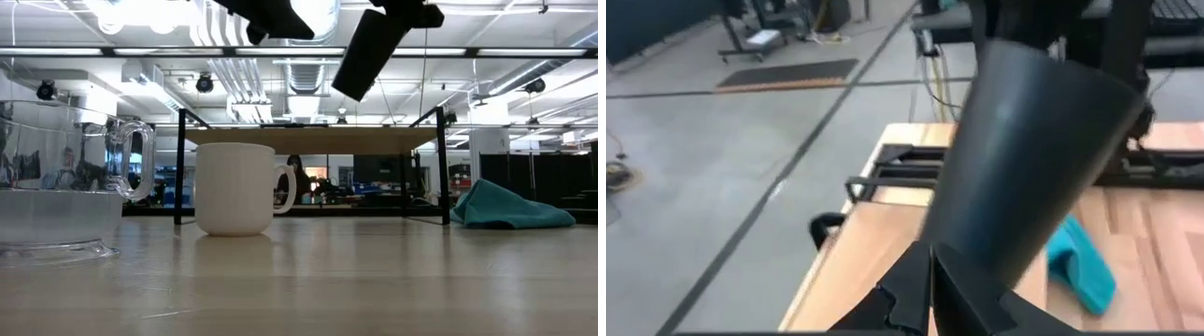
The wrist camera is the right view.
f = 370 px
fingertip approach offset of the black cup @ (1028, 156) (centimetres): 5
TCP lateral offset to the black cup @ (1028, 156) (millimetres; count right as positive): +46
